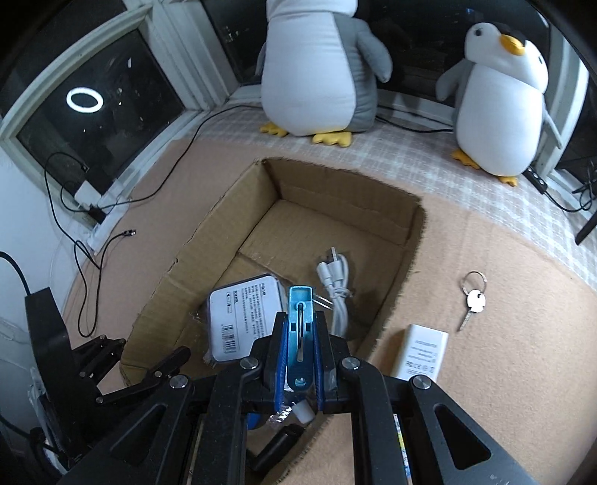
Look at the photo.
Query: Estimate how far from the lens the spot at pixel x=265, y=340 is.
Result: About 9.8cm
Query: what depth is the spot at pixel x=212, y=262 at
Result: About 22.0cm
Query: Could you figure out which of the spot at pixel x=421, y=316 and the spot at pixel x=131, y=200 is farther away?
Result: The spot at pixel x=131, y=200
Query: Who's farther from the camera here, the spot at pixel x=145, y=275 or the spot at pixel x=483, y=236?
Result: The spot at pixel x=145, y=275
